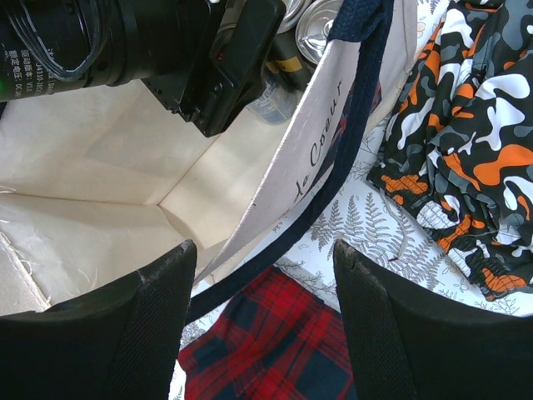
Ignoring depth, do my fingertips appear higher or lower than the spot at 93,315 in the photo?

higher

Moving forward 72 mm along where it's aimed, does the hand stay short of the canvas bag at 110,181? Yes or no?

yes

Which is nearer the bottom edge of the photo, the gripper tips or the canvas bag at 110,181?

the gripper tips

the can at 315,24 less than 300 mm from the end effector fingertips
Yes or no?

yes

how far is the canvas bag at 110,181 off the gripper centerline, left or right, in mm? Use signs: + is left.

157

